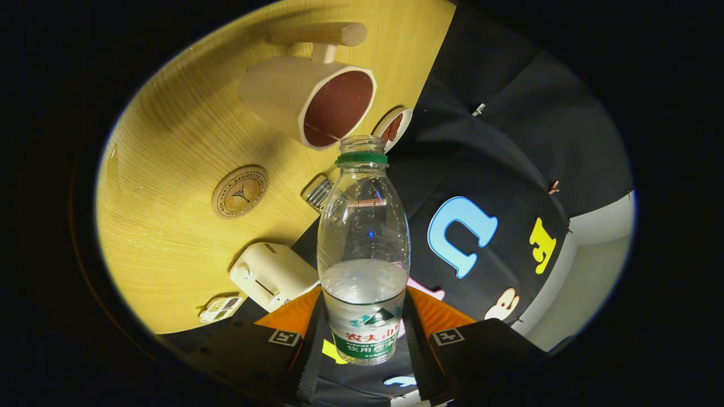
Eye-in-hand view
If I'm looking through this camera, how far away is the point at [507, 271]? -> ~67.2 cm
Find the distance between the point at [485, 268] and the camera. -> ~66.8 cm
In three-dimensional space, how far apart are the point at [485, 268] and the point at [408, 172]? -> ~59.6 cm
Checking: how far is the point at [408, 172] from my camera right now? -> ~72.4 cm
